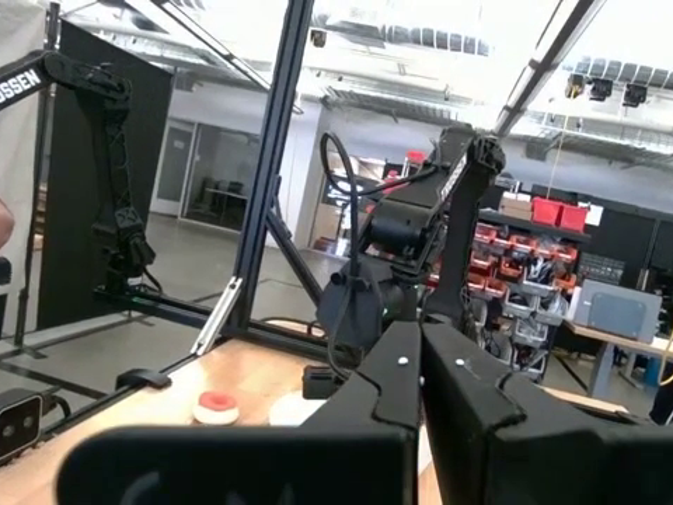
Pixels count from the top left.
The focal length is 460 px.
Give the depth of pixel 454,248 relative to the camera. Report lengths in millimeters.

681 mm.

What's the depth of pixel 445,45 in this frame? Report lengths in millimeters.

3474 mm.

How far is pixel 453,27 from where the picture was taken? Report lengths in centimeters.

328.9 cm.

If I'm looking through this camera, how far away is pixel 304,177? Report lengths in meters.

4.682 m.

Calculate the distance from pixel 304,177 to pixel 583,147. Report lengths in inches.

108.8 in.

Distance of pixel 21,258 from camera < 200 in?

Yes.

